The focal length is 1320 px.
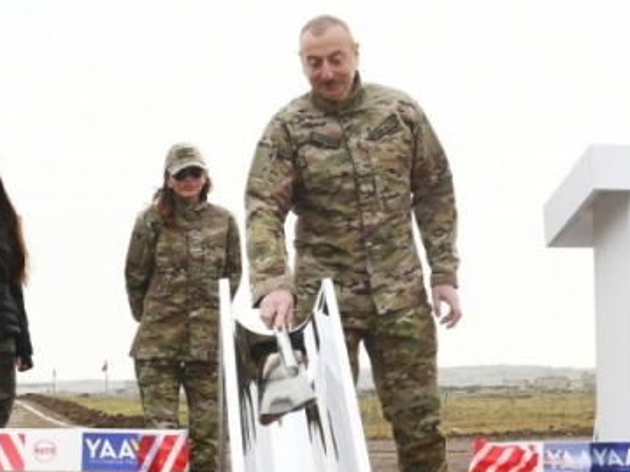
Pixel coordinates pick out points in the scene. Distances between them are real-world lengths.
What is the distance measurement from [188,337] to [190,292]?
0.22 m

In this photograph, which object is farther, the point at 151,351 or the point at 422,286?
the point at 151,351

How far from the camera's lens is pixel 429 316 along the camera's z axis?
500 cm

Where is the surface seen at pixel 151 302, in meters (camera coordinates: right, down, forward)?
(-0.80, 0.33, 6.42)

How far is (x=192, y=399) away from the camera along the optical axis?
21.1 feet

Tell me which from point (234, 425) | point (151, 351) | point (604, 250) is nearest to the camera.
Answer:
point (234, 425)

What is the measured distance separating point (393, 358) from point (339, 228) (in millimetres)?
531

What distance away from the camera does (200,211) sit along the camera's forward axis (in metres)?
6.50

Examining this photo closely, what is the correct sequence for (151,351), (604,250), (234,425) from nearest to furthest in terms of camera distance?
(234,425) < (604,250) < (151,351)

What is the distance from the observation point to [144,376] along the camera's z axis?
6390mm

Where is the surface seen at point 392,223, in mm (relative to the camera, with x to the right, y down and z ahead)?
(288, -45, 4962)

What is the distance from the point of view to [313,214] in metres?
5.01

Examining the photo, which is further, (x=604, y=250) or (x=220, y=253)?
(x=220, y=253)

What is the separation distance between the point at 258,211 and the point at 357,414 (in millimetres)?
1377

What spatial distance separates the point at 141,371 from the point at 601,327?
2587mm

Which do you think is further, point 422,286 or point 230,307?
point 422,286

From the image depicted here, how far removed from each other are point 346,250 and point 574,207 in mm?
889

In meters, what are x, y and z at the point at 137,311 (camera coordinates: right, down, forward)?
(-0.89, 0.38, 6.59)

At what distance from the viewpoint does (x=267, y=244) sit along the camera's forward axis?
15.4 ft

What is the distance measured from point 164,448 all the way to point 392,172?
151 cm

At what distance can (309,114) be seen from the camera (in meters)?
4.98

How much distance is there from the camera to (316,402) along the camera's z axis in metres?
3.90

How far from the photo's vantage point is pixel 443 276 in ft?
16.6
